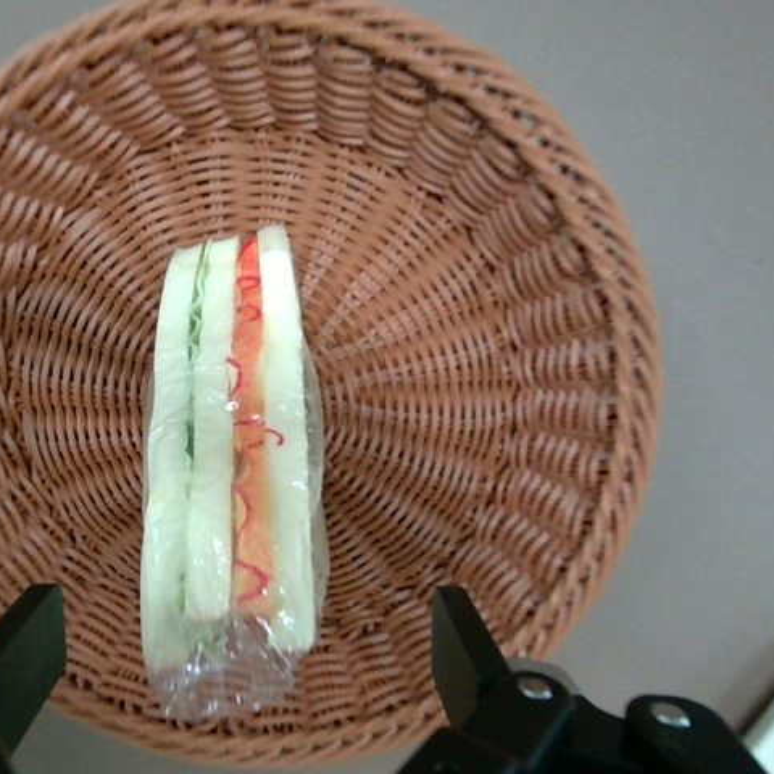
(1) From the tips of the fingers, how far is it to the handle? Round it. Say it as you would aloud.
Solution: not in frame
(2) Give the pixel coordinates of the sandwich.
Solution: <231, 470>
